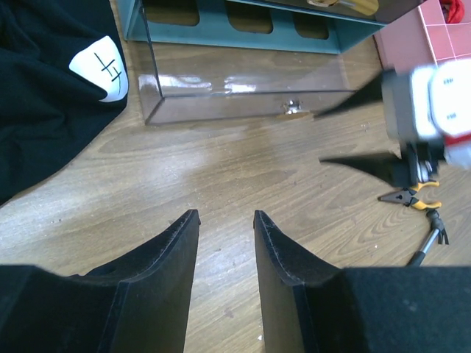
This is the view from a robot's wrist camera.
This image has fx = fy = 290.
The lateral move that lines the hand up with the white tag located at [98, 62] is 10.2 cm to the left.
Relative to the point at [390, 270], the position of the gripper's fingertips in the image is higher.
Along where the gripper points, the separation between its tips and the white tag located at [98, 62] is 13.2 cm.
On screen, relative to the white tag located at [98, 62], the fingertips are lower.
